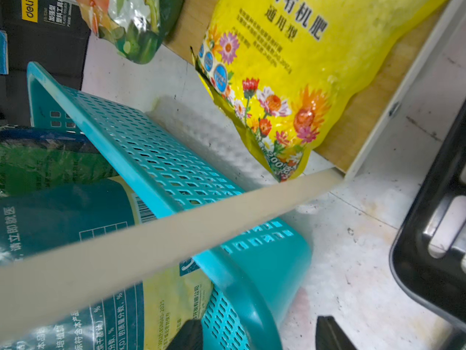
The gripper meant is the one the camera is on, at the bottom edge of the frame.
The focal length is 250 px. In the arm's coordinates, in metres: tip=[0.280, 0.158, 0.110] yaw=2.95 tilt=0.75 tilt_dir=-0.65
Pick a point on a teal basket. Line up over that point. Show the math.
Teal basket: pixel (151, 153)
Spot straight below the gripper: (257, 331)
Gap right in the image ≈ -0.137 m
Gap up in the image ≈ 0.060 m
Image right, in the arm's axes = (cos(yaw), sin(yaw)) = (cos(2.95), sin(2.95)) = (-0.982, 0.190)
Image up, in the arm's axes = (-sin(yaw), cos(yaw)) = (-0.190, -0.982)
Move = gap right × image right + gap up × image up = -0.137 × (-0.982, 0.190) + 0.060 × (-0.190, -0.982) = (0.123, -0.085) m
Target = tip + move = (0.280, 0.158) + (0.123, -0.085) = (0.403, 0.073) m
Length of the move = √(0.123² + (-0.085)²) = 0.150 m
Lined up already (within 0.02 m)? 0.150 ≥ 0.02, so no
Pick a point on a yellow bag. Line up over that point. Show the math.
Yellow bag: pixel (288, 49)
Spot straight below the gripper: (257, 331)
Gap right in the image ≈ -0.015 m, ignoring height (the point only appears right of the landing spot because of the viewpoint)
Gap up in the image ≈ 0.107 m
Image right, in the arm's axes = (cos(yaw), sin(yaw)) = (cos(2.95), sin(2.95)) = (-0.982, 0.190)
Image up, in the arm's axes = (-sin(yaw), cos(yaw)) = (-0.190, -0.982)
Move = gap right × image right + gap up × image up = -0.015 × (-0.982, 0.190) + 0.107 × (-0.190, -0.982) = (-0.006, -0.108) m
Target = tip + move = (0.280, 0.158) + (-0.006, -0.108) = (0.274, 0.050) m
Length of the move = √((-0.006)² + (-0.108)²) = 0.108 m
Lined up already (within 0.02 m)? 0.108 ≥ 0.02, so no
